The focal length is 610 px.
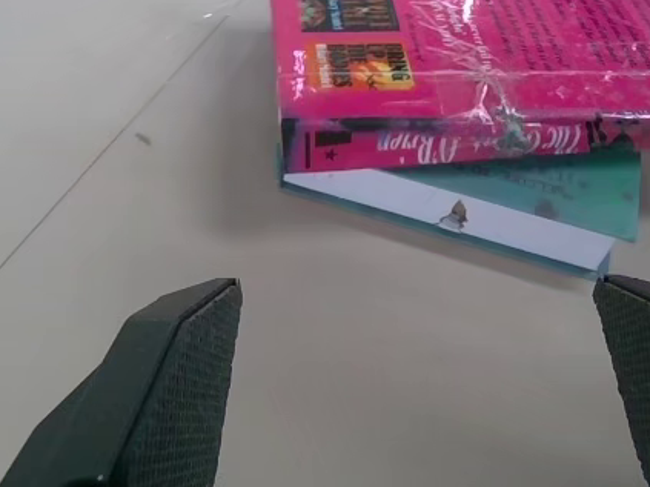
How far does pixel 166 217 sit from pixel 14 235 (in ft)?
0.211

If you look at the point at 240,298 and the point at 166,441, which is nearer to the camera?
the point at 166,441

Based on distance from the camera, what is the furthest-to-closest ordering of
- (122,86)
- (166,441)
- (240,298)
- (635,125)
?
(122,86) → (635,125) → (240,298) → (166,441)

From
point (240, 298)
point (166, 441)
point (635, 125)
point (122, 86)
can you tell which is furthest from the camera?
point (122, 86)

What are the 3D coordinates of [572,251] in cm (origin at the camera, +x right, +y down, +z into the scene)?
(11.0, 0.3, 26.3)

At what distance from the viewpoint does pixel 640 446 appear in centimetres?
8.2

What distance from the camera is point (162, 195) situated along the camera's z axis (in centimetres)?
28.2

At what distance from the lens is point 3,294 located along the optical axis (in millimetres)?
252

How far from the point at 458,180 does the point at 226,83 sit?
0.138m

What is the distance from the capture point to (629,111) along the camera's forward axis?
0.254 meters

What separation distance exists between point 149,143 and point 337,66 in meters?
0.102

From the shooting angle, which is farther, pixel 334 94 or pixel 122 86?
pixel 122 86

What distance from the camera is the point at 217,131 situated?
0.308 meters

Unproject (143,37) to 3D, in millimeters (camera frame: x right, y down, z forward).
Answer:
(-103, -118, 354)

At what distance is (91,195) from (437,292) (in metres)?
0.162

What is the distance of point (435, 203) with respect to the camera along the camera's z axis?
0.279m

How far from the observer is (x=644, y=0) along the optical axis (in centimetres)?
30.3

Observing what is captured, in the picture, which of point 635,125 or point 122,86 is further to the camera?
point 122,86

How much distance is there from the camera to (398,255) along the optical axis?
0.262 meters

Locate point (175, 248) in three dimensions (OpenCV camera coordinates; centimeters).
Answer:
(-6.4, 0.2, 26.5)

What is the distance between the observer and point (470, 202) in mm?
279

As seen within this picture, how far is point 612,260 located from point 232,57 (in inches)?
8.93

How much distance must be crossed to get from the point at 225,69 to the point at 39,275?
150mm
